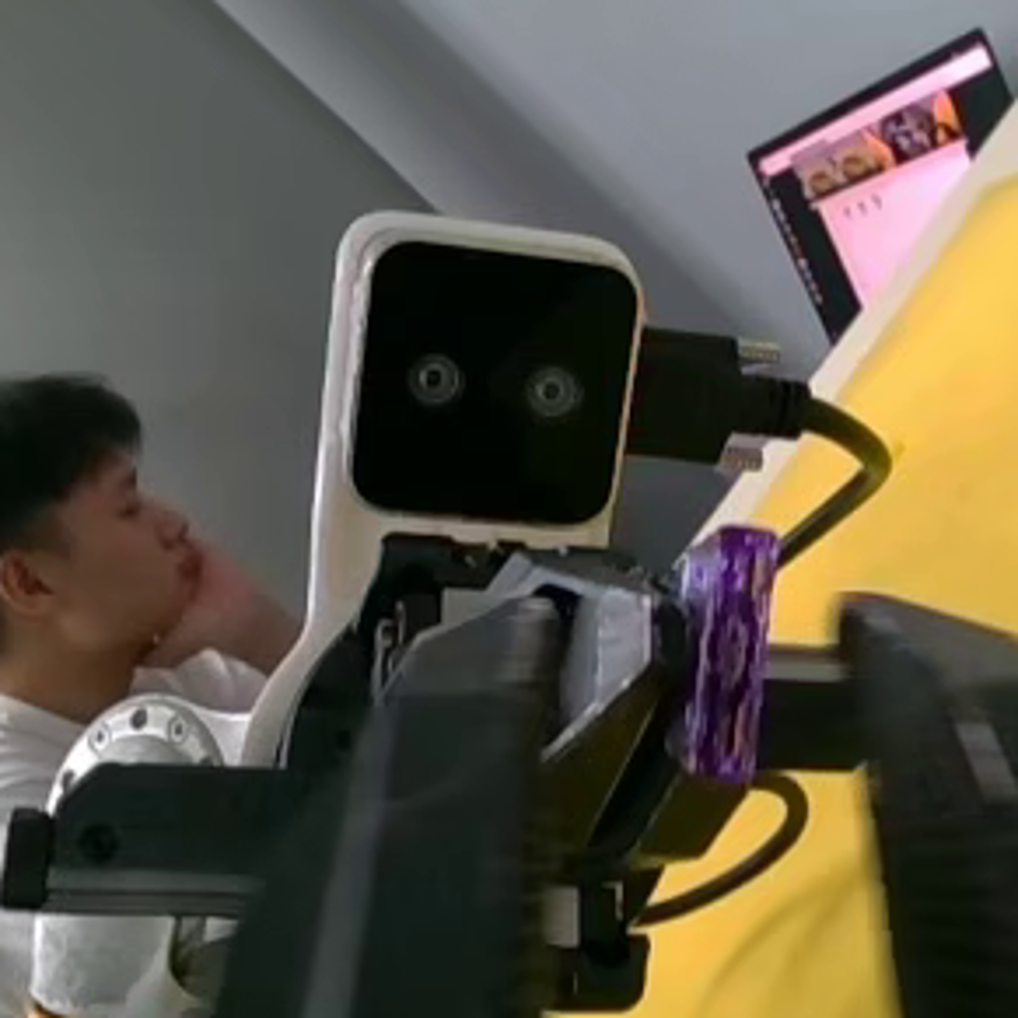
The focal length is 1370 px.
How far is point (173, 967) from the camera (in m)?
0.28
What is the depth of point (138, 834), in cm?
16.6
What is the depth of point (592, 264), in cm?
20.8
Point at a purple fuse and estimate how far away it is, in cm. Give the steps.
Position in the image: (725, 582)
Opposite edges: (706, 773), (731, 526)
Span in pixels = √((731 - 706)² + (773 - 526)²) = 248 px
True span ≈ 1.9 cm
Distance from the camera = focal length × true span / span in pixels = 1370 × 1.9 / 248 = 10.5 cm
